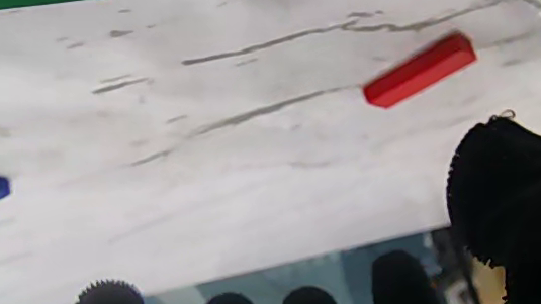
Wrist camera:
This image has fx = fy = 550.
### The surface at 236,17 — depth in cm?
Roughly 14.3 centimetres.

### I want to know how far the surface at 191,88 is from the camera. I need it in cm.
Maybe 16.9 centimetres.

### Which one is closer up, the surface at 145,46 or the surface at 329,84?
The surface at 145,46.

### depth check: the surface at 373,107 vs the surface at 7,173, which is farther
It's the surface at 373,107.

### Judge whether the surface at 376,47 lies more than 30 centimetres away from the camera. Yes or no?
no

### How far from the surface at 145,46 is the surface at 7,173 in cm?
Straight line: 7.5 centimetres.

